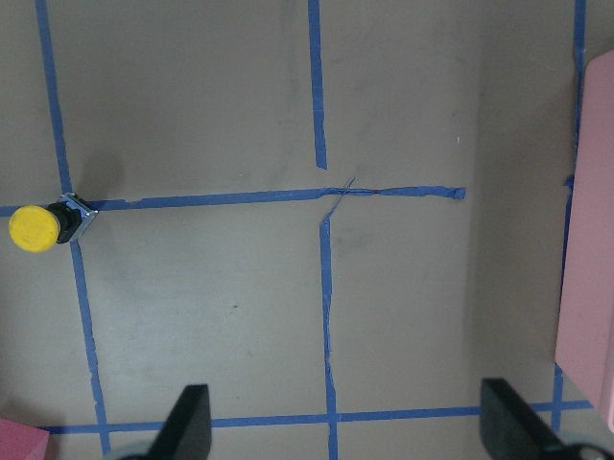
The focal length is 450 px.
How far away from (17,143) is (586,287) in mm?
535

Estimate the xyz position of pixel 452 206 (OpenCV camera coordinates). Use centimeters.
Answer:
(13.7, -2.4, 42.3)

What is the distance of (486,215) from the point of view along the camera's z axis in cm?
42.4

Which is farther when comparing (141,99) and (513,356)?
(513,356)

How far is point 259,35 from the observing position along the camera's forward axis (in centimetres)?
39.7

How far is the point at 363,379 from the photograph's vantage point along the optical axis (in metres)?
0.454

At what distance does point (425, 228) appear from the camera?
0.427m

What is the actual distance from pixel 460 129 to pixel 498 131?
0.117 ft

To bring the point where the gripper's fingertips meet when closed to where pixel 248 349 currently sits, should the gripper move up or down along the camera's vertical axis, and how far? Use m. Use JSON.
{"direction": "down", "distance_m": 0.061}

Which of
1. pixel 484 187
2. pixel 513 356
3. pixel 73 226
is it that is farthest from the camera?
pixel 513 356

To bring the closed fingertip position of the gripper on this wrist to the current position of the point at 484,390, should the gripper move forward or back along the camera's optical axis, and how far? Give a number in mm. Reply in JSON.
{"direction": "back", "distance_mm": 18}

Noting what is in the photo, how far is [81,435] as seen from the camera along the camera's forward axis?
1.534 feet

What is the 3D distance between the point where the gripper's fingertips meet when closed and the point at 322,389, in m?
0.314

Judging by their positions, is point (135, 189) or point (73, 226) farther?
point (135, 189)

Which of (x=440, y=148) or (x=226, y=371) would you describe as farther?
(x=226, y=371)

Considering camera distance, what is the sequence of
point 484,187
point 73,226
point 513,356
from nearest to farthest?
point 73,226 → point 484,187 → point 513,356

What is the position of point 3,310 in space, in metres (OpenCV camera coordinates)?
(-0.306, 0.079, 0.444)

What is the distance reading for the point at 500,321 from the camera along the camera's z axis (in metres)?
0.443

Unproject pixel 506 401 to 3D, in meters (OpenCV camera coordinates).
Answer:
(0.057, 0.049, 0.128)

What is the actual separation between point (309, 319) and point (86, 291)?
22.2cm

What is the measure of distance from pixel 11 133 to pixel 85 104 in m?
0.077

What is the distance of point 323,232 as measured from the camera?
1.404 ft

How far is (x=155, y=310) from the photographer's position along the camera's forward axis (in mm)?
443

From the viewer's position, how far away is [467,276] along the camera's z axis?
0.435m

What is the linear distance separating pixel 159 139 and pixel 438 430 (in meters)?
0.405

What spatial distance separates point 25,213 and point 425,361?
0.385m

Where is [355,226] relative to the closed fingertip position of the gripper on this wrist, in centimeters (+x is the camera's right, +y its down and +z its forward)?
(3.3, -6.2, 26.6)
